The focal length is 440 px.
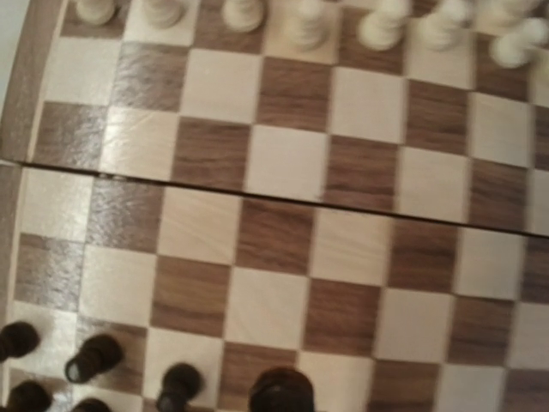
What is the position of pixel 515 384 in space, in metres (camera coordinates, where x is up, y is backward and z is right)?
(-0.079, -0.171, 0.108)

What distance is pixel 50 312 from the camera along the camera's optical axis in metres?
0.17

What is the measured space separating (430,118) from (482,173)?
33 mm

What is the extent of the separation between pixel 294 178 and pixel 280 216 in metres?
0.02

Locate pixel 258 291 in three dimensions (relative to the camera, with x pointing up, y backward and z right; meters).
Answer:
(-0.034, -0.172, -0.005)

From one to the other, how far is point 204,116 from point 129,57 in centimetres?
4.2

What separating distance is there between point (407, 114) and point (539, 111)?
0.07 m

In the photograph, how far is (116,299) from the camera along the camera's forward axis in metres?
0.17

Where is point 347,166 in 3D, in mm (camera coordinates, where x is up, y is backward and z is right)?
(16, -175, 31)

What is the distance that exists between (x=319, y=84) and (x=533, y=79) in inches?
3.98

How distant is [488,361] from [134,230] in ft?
0.52

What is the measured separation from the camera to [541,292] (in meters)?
0.17

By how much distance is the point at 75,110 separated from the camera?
0.572ft

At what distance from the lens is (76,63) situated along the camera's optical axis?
0.18 m

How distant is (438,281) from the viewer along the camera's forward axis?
0.17m

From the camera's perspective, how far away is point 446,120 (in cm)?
17.7

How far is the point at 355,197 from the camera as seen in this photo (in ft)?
0.57

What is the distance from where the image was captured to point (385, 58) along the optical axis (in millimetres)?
179
